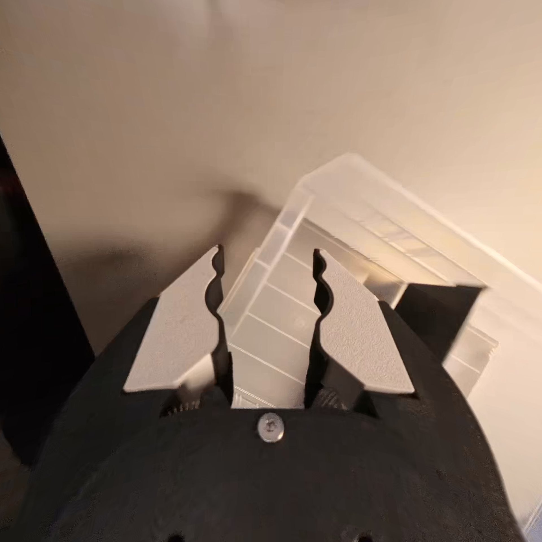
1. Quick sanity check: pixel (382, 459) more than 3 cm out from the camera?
yes
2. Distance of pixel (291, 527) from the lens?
approx. 3.8 cm
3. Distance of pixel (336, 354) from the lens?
approx. 7.2 cm
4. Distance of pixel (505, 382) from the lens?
approx. 25.8 cm
